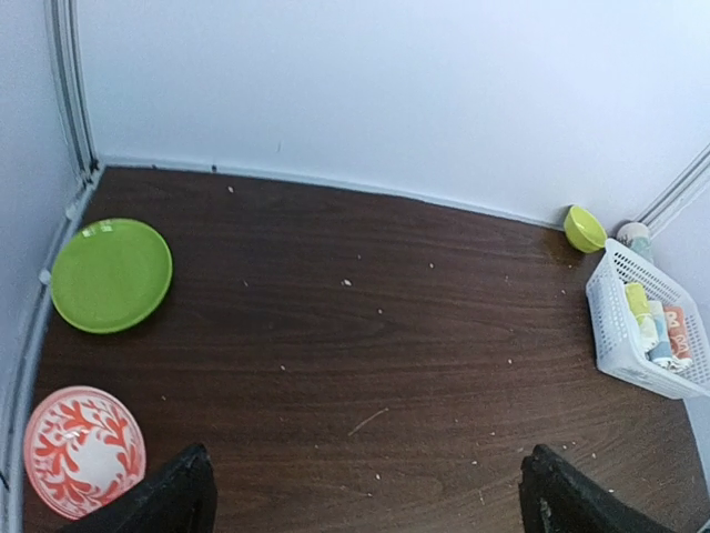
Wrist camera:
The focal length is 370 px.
Operator: Guess how far the spot at pixel 61,282 is from the lens.
A. 32.7cm
B. 12.5cm
C. 7.7cm
D. 20.2cm
Robot: A.
Operator: Tell which is farther away: the spot at pixel 356,176 or the spot at pixel 193,156.
A. the spot at pixel 193,156
B. the spot at pixel 356,176
Robot: B.
Operator: Checking: how far is the spot at pixel 75,181 from the spot at pixel 372,249?
A. 46.7cm
B. 194.9cm
C. 95.4cm
Robot: A.
Operator: Report the depth value at the spot at pixel 359,189.
A. 58.3cm
B. 40.9cm
Robot: A.
Operator: Find the depth of the spot at pixel 75,181.
A. 4.3cm
B. 20.2cm
C. 43.7cm
D. 9.3cm
Robot: C.
Operator: Estimate how far the spot at pixel 61,282 lies from the spot at pixel 193,156 in the physical scene.
A. 44.4cm
B. 27.7cm
C. 114.4cm
D. 71.3cm
Robot: B.
